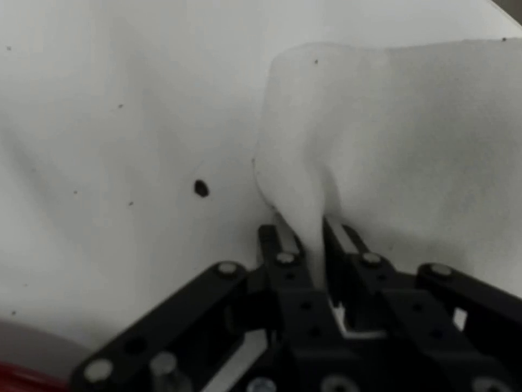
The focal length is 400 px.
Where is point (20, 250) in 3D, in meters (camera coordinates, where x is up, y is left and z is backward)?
(-0.021, 0.090, -0.144)

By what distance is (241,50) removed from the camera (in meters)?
0.16

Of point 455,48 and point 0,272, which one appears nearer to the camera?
point 0,272

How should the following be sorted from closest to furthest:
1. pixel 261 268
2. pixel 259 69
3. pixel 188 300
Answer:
pixel 188 300 → pixel 261 268 → pixel 259 69

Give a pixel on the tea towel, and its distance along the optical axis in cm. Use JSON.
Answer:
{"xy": [447, 141], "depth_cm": 16.6}

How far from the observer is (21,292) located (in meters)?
0.15

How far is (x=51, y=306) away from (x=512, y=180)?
0.626ft

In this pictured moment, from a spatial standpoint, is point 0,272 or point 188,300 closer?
point 188,300

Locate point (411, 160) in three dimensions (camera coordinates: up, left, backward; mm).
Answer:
(14, -59, -164)

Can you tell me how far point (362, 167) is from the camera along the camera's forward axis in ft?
0.52

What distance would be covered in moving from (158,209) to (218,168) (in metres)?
0.03

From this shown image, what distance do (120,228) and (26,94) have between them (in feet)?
0.19

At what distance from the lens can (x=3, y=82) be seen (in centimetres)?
13.4

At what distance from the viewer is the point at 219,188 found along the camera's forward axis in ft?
0.53

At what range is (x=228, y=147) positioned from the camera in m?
0.16

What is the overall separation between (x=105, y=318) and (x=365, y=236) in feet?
0.36

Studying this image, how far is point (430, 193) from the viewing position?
16.7cm

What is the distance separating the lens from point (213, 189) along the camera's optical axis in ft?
0.53
